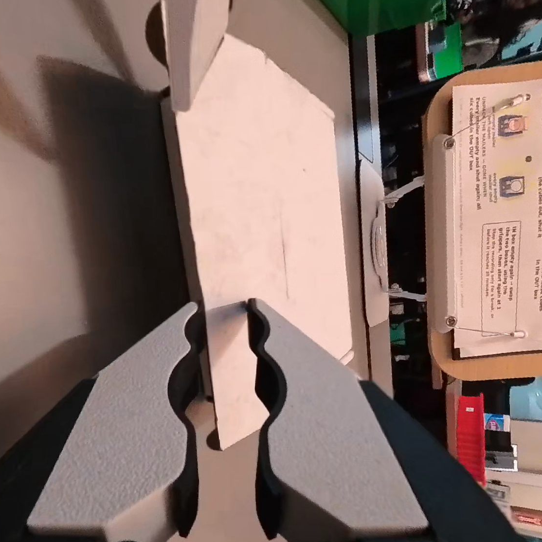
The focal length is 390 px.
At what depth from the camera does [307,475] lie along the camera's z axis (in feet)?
0.220

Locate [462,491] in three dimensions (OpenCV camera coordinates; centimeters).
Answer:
(3.3, 3.9, 6.7)

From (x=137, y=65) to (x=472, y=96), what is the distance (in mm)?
409

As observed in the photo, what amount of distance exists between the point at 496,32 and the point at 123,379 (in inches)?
103.16

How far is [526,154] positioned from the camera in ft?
1.598

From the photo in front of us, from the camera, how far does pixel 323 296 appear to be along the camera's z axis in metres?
0.215

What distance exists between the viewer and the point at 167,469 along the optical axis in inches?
2.55

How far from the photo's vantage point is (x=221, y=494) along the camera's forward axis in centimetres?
20.4

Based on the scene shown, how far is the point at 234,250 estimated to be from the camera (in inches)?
5.98

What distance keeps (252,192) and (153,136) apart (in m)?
0.062

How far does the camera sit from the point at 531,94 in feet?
1.613

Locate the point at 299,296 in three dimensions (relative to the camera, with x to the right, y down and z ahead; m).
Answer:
(0.012, 0.014, 0.192)

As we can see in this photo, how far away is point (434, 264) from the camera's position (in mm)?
478

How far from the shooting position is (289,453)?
0.071 m

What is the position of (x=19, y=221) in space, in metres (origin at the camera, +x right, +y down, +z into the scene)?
(-0.083, -0.015, 0.124)
